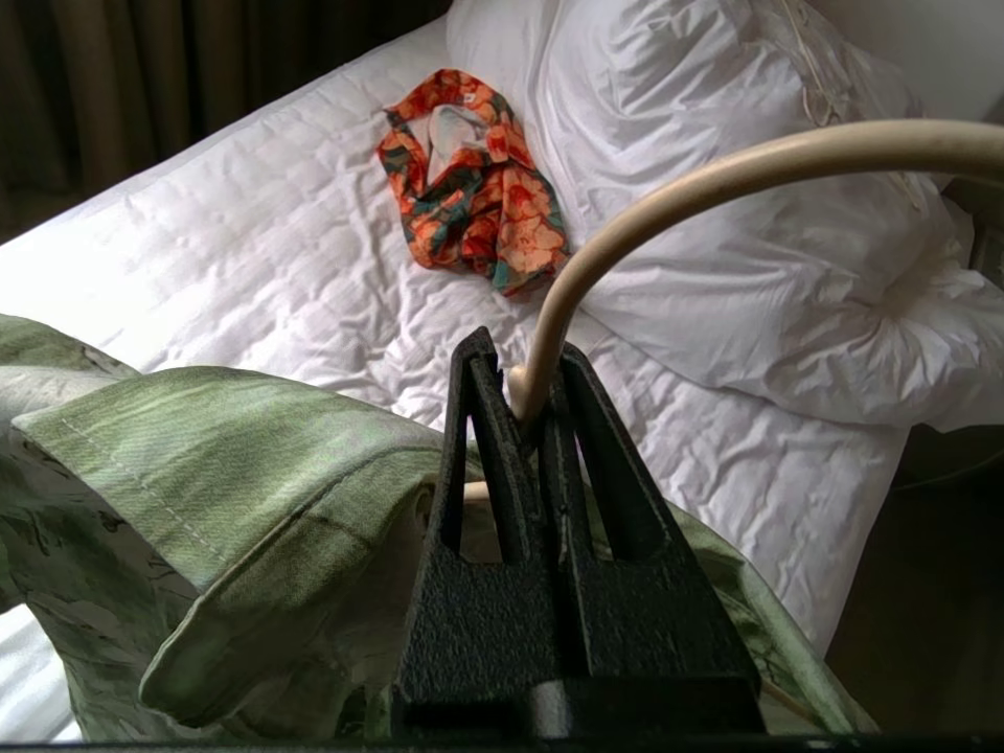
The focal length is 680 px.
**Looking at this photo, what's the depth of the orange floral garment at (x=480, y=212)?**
approx. 39.6 inches

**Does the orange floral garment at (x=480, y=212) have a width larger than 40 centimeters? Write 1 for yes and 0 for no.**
0

